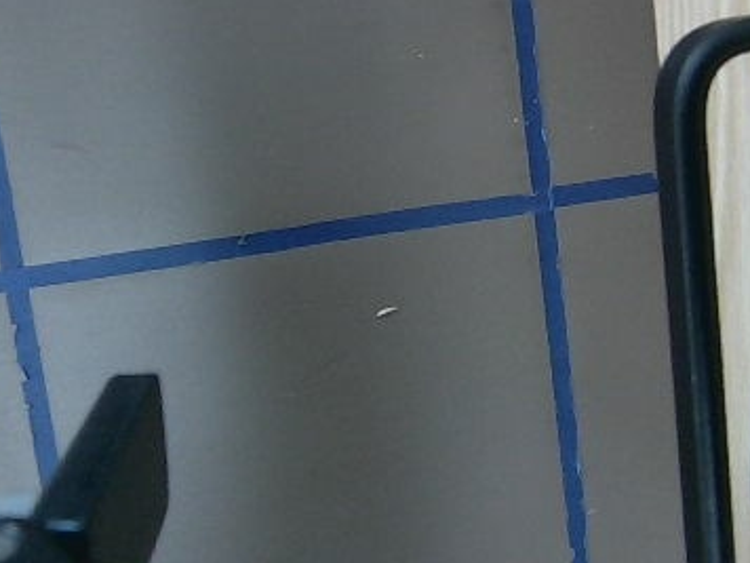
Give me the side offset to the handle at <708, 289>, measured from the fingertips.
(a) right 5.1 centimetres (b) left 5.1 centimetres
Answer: a
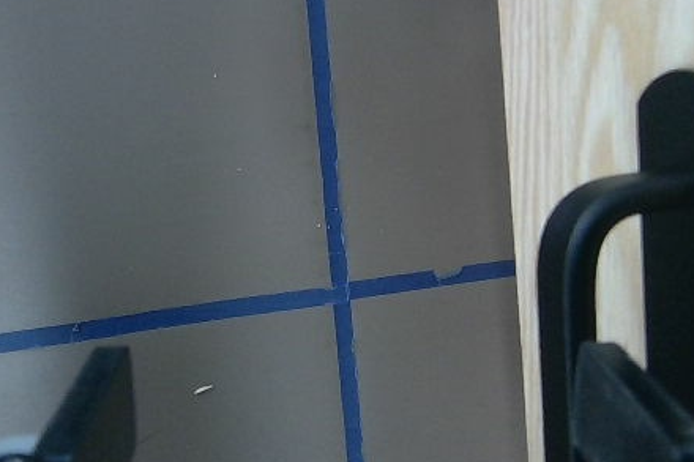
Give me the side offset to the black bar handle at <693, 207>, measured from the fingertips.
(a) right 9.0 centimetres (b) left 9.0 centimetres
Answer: a
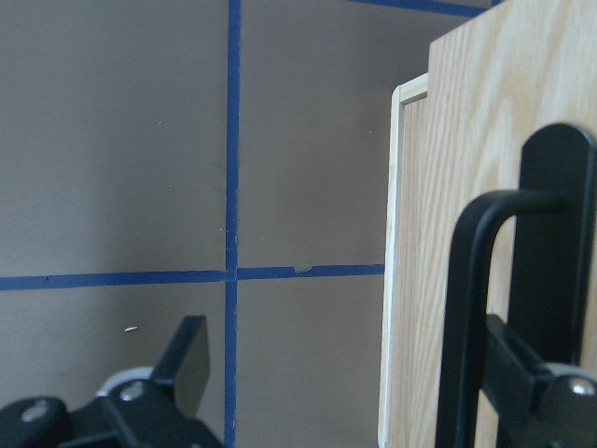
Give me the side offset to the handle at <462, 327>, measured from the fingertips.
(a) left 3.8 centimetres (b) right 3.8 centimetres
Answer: b
